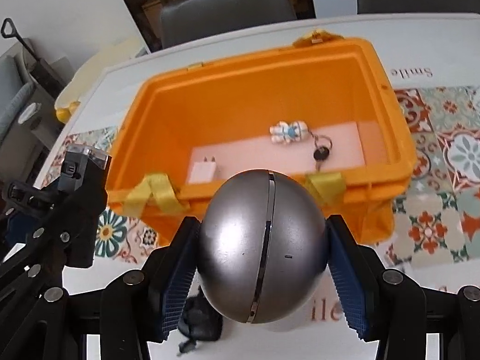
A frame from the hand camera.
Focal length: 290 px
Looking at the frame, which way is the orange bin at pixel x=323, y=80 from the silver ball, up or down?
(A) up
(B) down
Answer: A
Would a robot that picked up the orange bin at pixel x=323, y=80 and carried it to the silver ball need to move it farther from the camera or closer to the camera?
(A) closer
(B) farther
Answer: A
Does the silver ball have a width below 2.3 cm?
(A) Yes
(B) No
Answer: B
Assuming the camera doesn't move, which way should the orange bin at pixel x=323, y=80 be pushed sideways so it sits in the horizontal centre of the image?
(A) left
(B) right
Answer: A
